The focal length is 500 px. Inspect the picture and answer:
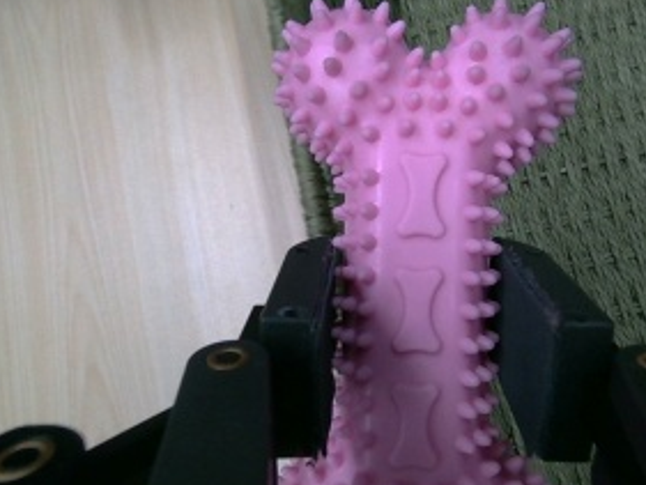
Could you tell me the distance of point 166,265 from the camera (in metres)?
0.299

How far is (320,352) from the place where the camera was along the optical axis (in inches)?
2.75

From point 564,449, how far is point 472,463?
0.044 feet

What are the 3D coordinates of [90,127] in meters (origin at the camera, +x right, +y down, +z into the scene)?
(-0.146, -0.073, 0.326)

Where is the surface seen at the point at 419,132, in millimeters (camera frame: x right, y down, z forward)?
(16, -18, 79)

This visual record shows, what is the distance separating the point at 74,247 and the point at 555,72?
0.303m

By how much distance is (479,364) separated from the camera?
0.247ft

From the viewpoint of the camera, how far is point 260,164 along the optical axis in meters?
0.298

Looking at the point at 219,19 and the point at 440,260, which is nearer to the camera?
the point at 440,260

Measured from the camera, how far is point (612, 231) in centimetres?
24.6

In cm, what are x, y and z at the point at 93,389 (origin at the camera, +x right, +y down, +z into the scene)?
(-13.0, 8.4, 29.5)

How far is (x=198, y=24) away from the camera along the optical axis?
12.76 inches

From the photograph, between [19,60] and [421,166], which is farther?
[19,60]

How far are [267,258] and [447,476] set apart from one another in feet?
0.727

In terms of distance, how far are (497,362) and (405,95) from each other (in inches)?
1.85

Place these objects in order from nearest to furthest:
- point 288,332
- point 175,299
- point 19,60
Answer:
point 288,332 → point 175,299 → point 19,60

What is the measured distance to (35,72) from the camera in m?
0.342

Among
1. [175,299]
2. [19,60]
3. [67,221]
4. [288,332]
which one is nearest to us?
[288,332]

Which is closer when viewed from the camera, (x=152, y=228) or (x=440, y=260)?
(x=440, y=260)

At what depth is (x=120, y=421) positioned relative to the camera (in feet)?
0.946

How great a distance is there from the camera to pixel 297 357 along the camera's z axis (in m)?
0.068

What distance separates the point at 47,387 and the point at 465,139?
1.000ft

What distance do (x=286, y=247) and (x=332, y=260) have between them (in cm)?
20.2
